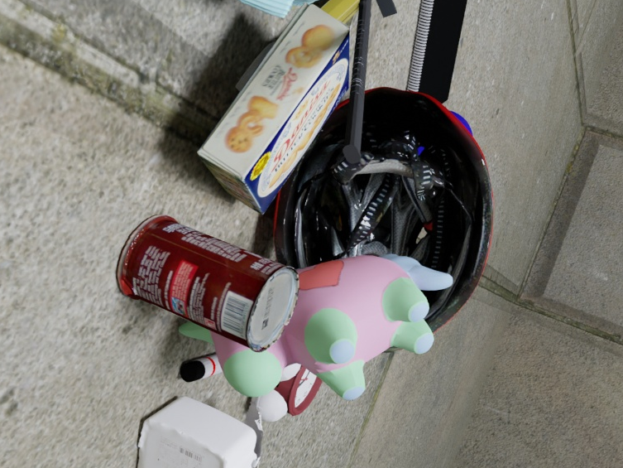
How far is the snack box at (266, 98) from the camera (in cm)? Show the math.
Opposite edges: (340, 21), (226, 190)
Physical size ≈ 16.8 cm
Size in pixels = sqrt((340 - 226)^2 + (190 - 21)^2) = 204 px
Focal length ≈ 760 px
Distance = focal length * physical size / size in pixels = 760 * 16.8 / 204 = 62.6 cm
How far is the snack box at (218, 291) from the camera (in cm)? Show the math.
Opposite edges: (122, 247), (290, 319)
Physical size ≈ 14.1 cm
Size in pixels = sqrt((290 - 122)^2 + (319 - 247)^2) = 183 px
Distance = focal length * physical size / size in pixels = 760 * 14.1 / 183 = 58.6 cm
